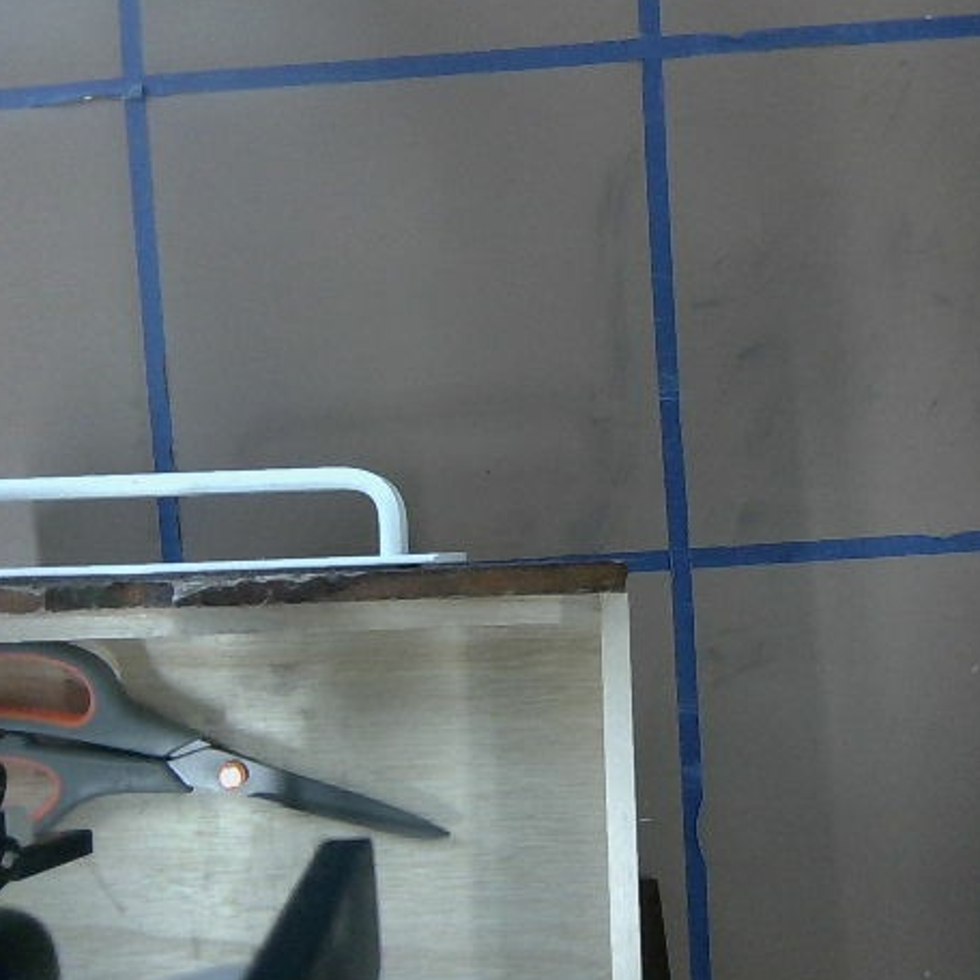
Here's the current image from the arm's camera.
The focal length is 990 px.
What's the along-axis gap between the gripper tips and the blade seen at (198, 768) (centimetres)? 20.3
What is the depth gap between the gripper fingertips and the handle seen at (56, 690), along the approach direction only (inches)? 8.2
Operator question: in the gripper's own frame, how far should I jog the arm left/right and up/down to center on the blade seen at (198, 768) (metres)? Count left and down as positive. 0.160, 0.064
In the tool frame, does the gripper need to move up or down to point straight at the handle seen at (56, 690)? down
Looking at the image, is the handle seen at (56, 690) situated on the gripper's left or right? left
